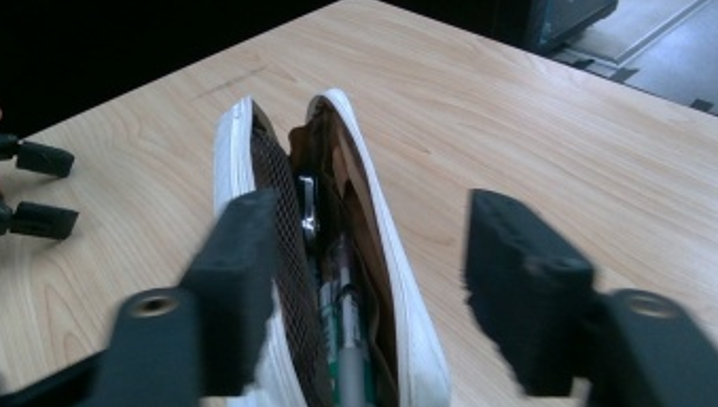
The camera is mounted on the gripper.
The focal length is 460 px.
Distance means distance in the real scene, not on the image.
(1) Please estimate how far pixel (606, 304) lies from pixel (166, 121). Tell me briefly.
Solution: Between pixel (606, 304) and pixel (166, 121), the distance is 17.3 inches.
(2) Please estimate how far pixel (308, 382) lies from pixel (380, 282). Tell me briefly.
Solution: Between pixel (308, 382) and pixel (380, 282), the distance is 1.9 inches.
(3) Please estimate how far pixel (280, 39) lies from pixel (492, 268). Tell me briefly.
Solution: Between pixel (280, 39) and pixel (492, 268), the distance is 20.2 inches.
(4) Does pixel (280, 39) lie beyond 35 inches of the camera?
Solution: nope
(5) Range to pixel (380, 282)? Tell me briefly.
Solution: Pixel (380, 282) lies at roughly 7.5 inches from the camera.
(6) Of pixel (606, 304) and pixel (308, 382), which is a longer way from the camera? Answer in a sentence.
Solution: Of pixel (606, 304) and pixel (308, 382), the more remote from the camera is pixel (308, 382).
